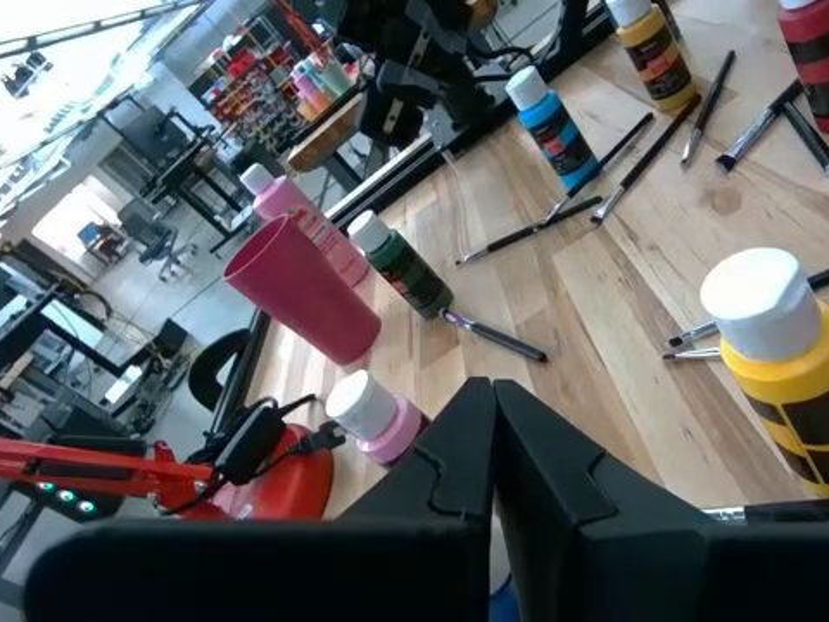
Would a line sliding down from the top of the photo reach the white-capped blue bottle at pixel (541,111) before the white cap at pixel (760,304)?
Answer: yes
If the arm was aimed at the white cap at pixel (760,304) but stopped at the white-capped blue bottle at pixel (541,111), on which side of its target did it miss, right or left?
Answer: left
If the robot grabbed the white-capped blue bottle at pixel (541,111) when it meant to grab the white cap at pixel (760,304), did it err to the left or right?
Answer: left
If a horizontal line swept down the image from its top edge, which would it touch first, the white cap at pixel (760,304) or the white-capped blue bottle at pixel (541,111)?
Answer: the white-capped blue bottle
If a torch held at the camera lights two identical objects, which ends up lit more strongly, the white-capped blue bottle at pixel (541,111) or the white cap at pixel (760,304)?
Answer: the white cap
